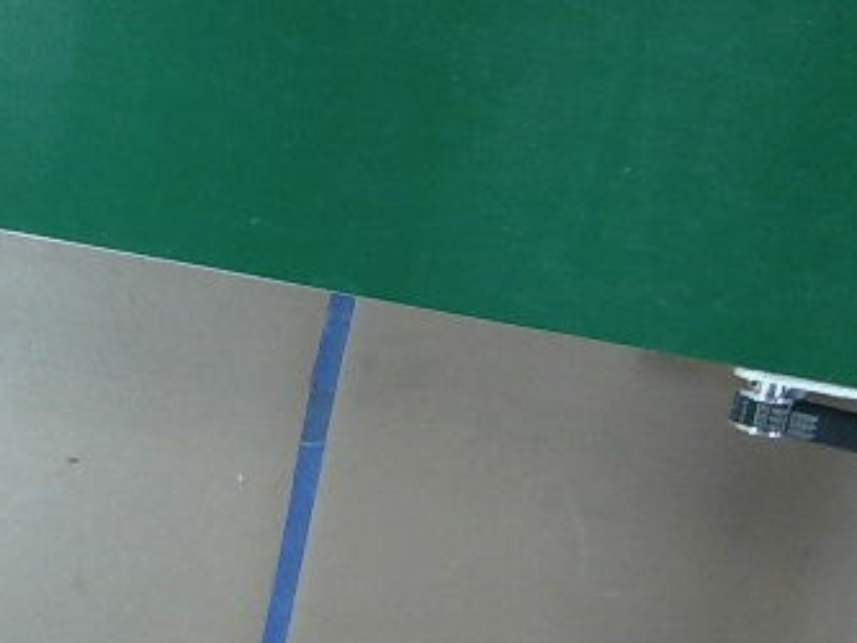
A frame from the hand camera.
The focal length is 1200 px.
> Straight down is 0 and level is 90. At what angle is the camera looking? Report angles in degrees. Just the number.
12
